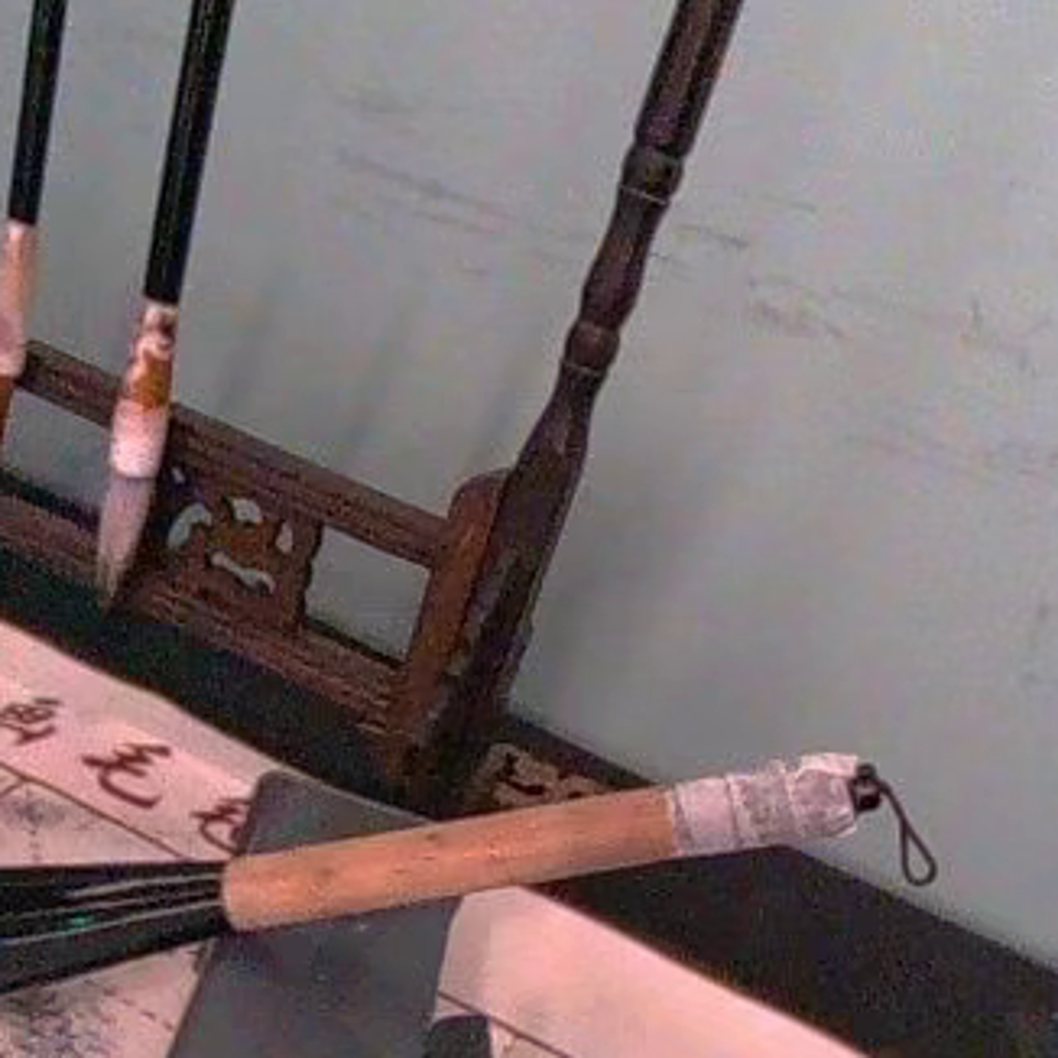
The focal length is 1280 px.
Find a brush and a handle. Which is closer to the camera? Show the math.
Brush: pixel (147, 387), depth ≈ 30.7 cm
Handle: pixel (787, 803), depth ≈ 21.8 cm
Depths: 21.8 < 30.7
Closer to the camera: handle
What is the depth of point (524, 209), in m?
0.404
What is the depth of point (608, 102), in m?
0.385
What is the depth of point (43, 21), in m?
0.284
